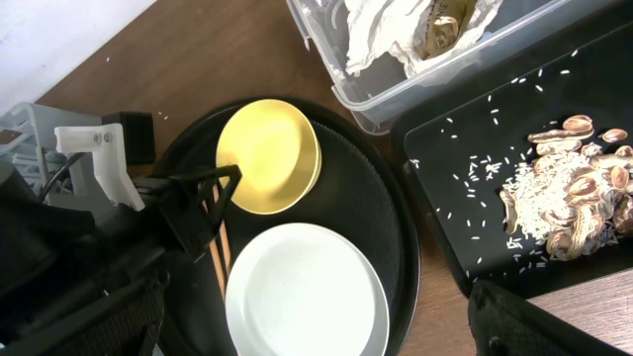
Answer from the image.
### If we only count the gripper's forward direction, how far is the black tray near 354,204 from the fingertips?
23.2 cm

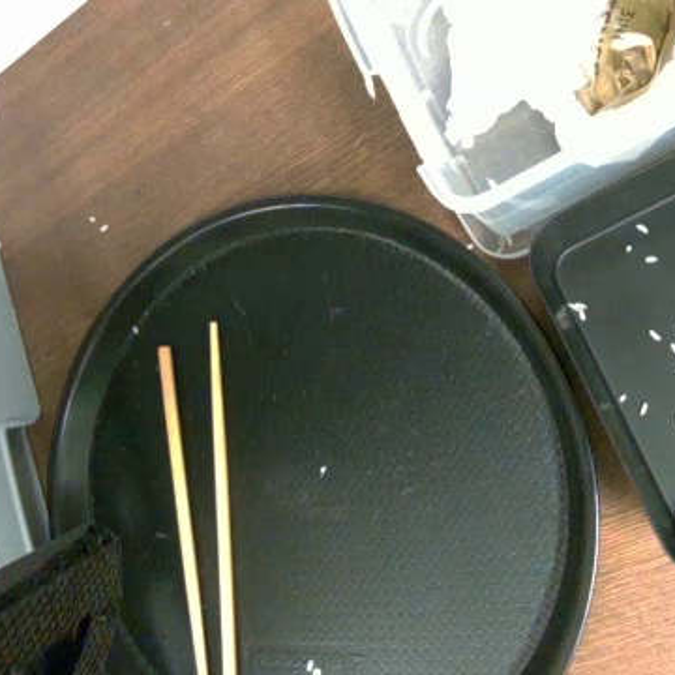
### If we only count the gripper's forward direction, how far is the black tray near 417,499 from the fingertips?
20.9 cm

